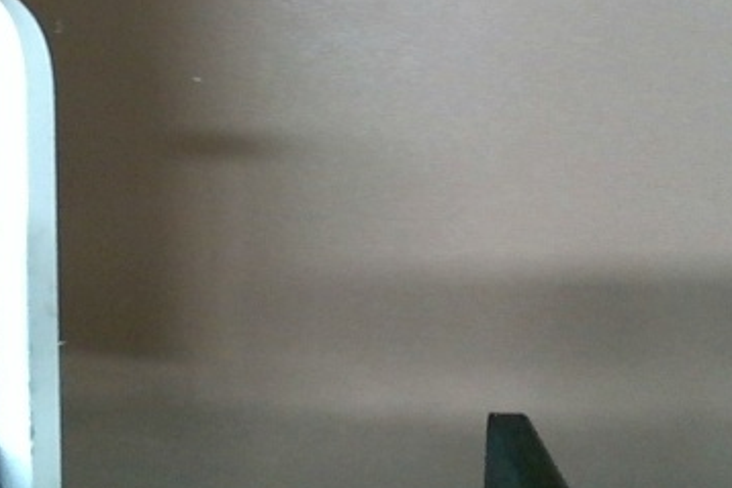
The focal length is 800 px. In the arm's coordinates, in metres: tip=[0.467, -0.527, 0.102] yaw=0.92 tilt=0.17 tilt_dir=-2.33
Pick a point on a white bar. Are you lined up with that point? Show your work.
White bar: pixel (23, 286)
Spot straight below the gripper: (328, 288)
Offset right in the picture ~ -0.029 m
Offset up in the picture ~ 0.040 m
Picture right, in the arm's axes = (cos(yaw), sin(yaw)) = (cos(0.92), sin(0.92)) = (0.606, 0.796)
Picture up, in the arm's axes = (-sin(yaw), cos(yaw)) = (-0.796, 0.606)
Move = offset right * picture right + offset up * picture up = -0.029 * (0.606, 0.796) + 0.040 * (-0.796, 0.606) = (-0.049, 0.001) m
Goal = tip + move = (0.467, -0.527) + (-0.049, 0.001) = (0.418, -0.526) m
Length of the move = sqrt((-0.049)**2 + 0.001**2) = 0.049 m
Lined up (within 0.02 m)? 0.049 >= 0.02, so no
